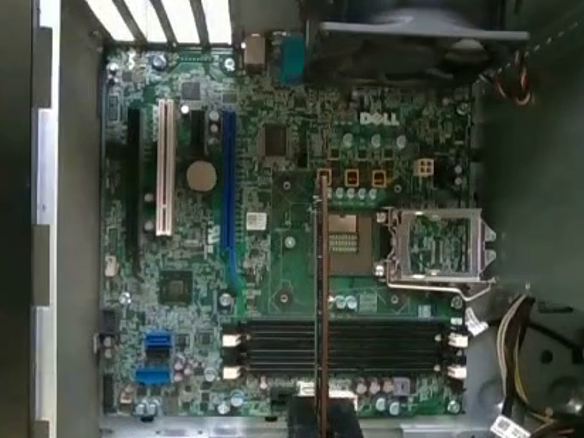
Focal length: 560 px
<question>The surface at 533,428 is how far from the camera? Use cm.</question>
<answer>38 cm</answer>
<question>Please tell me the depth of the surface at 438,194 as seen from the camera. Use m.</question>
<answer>0.38 m</answer>
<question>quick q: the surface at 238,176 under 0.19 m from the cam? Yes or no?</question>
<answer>no</answer>
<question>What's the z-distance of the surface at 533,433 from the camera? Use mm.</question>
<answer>351 mm</answer>
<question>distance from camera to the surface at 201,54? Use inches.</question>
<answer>15 in</answer>
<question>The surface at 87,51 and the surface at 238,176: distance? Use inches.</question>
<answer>5 in</answer>
